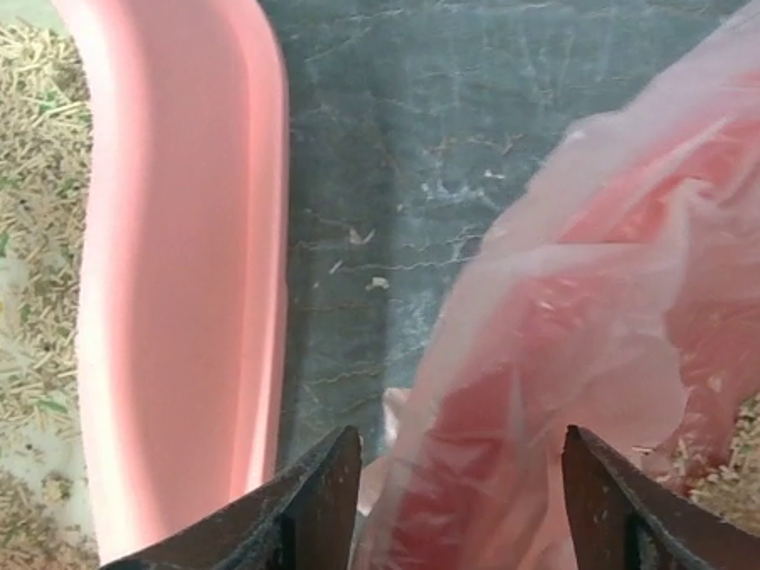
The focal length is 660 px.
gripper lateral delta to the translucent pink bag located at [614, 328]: right: 0.029 m
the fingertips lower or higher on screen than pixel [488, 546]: higher
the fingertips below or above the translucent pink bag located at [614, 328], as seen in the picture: below
